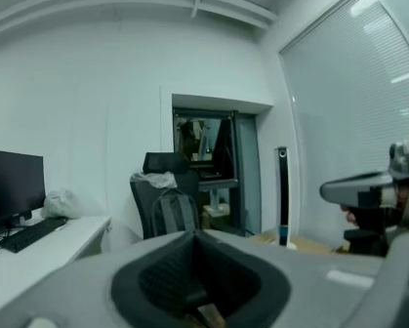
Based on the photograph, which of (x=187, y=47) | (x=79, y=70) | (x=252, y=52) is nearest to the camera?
(x=79, y=70)

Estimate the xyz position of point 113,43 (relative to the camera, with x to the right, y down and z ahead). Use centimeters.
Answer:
(-101.4, -140.4, 121.0)

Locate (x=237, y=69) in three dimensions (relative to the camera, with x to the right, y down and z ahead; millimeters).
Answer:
(450, -1222, 1697)

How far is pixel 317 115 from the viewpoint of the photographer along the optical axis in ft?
4.38

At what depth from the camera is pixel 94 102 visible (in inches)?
45.25

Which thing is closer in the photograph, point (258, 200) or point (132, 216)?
point (132, 216)

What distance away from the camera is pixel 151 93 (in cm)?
133.6

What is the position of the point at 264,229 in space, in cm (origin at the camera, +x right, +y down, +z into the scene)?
(90.7, 97.5, 208.0)

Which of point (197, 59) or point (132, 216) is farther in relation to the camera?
point (197, 59)

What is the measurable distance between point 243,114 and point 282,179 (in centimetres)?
122.7

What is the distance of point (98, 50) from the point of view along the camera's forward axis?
1.16 metres

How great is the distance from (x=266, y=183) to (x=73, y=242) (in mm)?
2185

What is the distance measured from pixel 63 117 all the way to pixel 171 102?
1129mm

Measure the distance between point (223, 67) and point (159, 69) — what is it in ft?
2.61

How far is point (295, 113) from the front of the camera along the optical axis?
1594 millimetres

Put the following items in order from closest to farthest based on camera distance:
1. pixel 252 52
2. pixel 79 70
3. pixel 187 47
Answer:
pixel 79 70
pixel 187 47
pixel 252 52

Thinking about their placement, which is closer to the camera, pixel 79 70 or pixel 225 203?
pixel 79 70

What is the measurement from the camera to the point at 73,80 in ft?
3.50

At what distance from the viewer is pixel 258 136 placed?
2146 mm

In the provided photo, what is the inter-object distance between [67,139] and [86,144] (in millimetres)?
214

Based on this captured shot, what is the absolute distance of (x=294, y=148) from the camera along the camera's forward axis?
5.303 ft

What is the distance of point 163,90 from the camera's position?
1.38 meters

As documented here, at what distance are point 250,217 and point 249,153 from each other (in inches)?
37.23
